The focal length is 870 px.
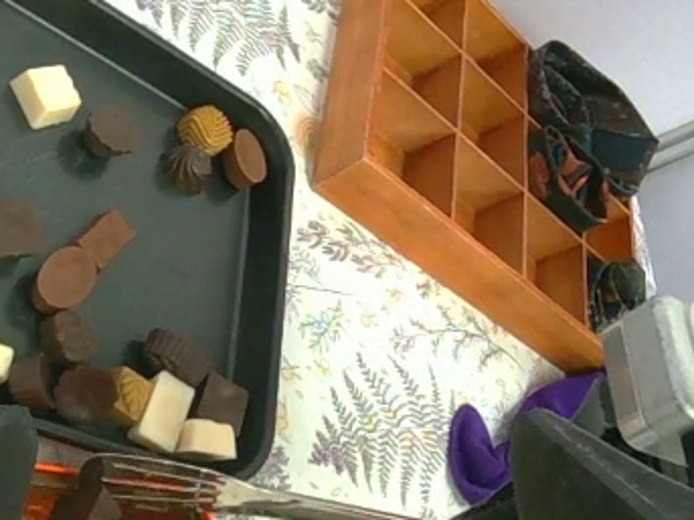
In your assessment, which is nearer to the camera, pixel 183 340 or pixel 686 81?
pixel 183 340

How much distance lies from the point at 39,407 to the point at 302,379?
185mm

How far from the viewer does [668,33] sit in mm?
879

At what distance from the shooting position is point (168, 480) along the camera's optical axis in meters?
0.312

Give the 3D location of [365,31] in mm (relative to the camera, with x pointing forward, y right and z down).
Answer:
(633, 12, -162)

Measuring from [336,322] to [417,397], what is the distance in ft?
0.272

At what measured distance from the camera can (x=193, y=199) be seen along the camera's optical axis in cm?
49.8

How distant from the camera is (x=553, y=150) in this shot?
0.725 meters

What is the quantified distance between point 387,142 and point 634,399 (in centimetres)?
43.0

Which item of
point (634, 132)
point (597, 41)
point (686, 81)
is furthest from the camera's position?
point (686, 81)

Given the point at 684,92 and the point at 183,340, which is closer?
the point at 183,340

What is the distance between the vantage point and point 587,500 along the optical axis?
0.373 feet

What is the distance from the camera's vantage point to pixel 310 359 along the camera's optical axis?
0.523m

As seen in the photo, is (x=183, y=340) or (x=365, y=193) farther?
(x=365, y=193)

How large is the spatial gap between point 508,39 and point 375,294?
1.022 ft

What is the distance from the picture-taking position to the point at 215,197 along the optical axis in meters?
0.512

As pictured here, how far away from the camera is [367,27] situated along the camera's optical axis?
63.4 centimetres

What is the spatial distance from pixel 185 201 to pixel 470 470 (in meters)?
0.266

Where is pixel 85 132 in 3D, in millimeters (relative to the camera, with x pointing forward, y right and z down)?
(443, -135, -65)

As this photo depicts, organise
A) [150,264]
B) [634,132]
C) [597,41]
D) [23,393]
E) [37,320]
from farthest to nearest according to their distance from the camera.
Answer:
[597,41]
[634,132]
[150,264]
[37,320]
[23,393]

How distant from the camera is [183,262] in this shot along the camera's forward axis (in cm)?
47.7

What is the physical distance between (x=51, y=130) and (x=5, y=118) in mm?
25

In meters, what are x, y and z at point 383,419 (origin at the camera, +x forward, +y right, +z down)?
(0.553, 0.022, 0.102)
